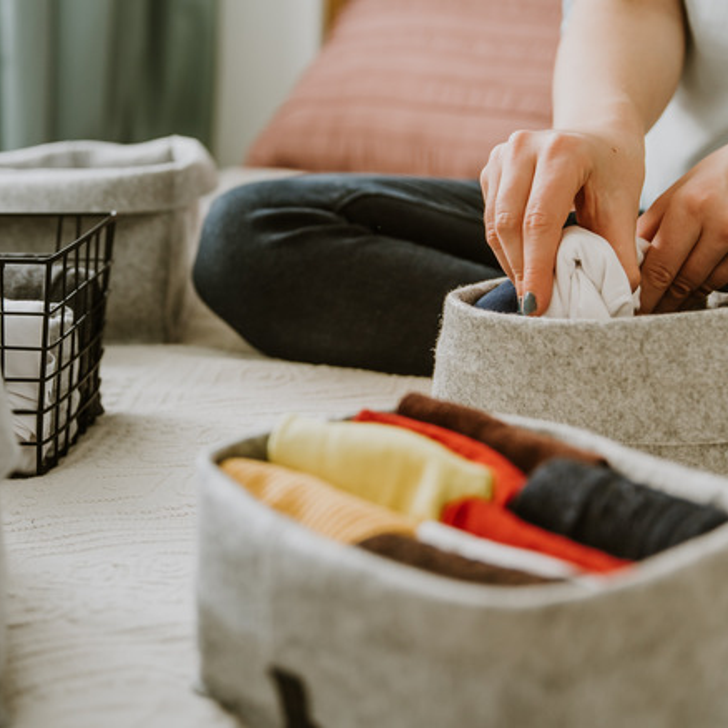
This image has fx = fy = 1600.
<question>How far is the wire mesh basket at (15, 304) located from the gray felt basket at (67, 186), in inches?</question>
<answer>12.8</answer>
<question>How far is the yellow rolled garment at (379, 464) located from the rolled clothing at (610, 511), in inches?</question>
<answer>4.4</answer>
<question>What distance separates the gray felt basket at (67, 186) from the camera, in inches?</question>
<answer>53.4</answer>
